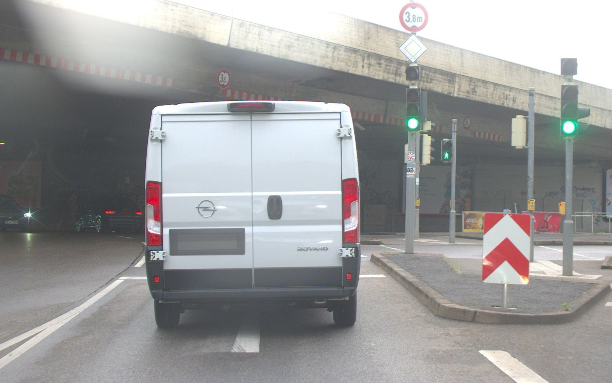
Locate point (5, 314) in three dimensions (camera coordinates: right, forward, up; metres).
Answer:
(-3.28, 11.99, -1.38)

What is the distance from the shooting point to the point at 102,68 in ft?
96.4

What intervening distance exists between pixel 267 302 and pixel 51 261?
10.8 metres

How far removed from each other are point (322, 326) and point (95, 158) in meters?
50.1

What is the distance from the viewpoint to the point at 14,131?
168 feet

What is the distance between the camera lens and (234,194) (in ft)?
32.4

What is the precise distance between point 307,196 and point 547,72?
34.8m

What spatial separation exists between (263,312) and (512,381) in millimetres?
3144

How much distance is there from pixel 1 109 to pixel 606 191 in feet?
100

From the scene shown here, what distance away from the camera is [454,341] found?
10.1 m

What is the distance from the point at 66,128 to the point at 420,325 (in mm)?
38782

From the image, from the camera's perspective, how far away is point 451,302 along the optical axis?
11.9 metres

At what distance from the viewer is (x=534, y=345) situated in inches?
387

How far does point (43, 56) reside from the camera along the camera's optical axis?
27.8m

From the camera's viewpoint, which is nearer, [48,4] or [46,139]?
[48,4]

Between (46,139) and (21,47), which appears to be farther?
(46,139)

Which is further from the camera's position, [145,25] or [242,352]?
[145,25]

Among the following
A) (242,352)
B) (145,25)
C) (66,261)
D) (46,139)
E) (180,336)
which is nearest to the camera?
(242,352)

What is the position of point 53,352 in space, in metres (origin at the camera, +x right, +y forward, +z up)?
(-2.14, 9.36, -1.40)

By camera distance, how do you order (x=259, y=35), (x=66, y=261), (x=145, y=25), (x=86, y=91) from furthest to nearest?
(x=86, y=91) > (x=259, y=35) > (x=145, y=25) > (x=66, y=261)

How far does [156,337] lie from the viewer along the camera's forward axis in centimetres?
1023

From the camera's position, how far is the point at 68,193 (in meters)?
58.7

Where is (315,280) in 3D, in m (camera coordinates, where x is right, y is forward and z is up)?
(0.11, 9.87, -0.83)
